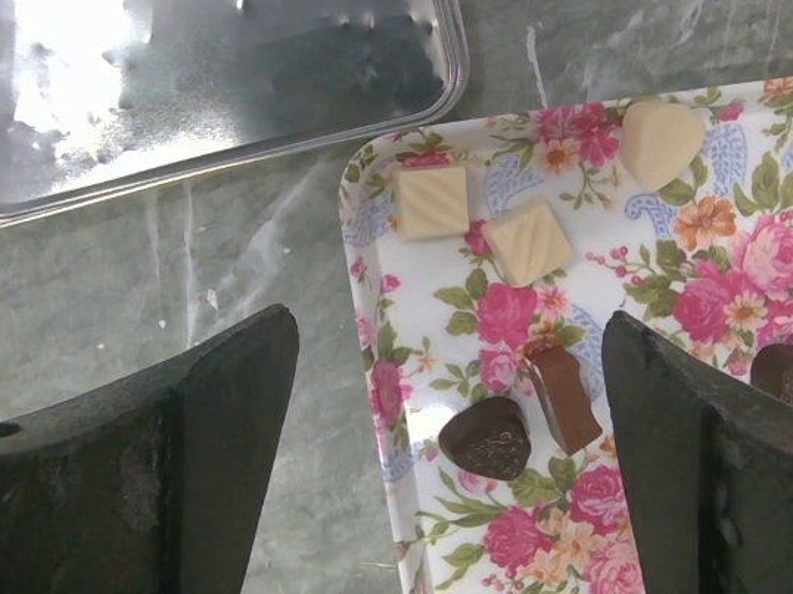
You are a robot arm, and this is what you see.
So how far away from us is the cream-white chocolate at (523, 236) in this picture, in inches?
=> I'd estimate 8.9 inches.
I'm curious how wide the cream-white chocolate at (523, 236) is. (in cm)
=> Around 2.5 centimeters, I'd say.
